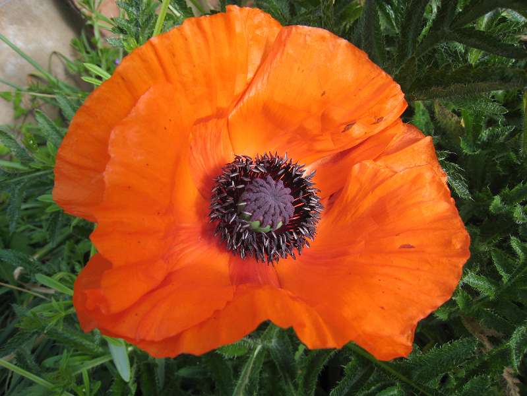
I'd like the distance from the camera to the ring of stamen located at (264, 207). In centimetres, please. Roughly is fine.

24 cm.

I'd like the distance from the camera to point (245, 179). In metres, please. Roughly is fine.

Roughly 0.24 m.

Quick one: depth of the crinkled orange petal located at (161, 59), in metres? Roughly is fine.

Its depth is about 0.21 m.

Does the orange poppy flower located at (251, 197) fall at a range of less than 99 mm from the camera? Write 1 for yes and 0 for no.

0

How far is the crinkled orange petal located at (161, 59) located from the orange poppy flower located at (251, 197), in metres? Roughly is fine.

My estimate is 0.06 m.

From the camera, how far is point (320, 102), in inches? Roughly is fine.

About 9 in.

